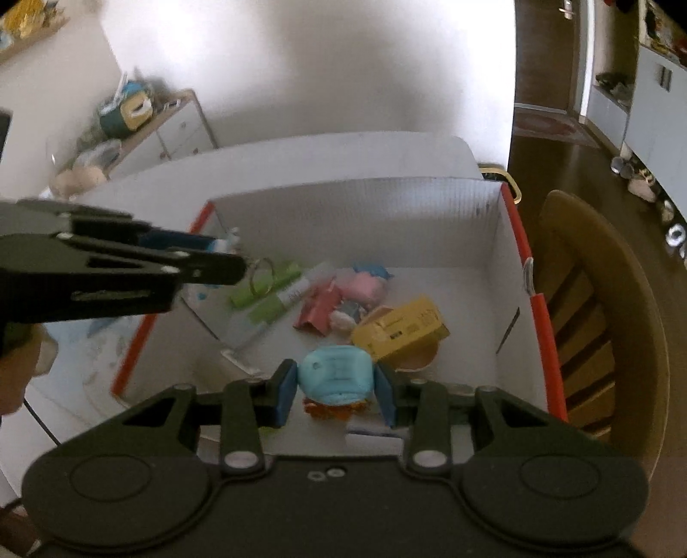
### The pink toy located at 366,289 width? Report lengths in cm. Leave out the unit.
3.5

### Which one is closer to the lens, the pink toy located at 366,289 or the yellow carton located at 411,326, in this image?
yellow carton

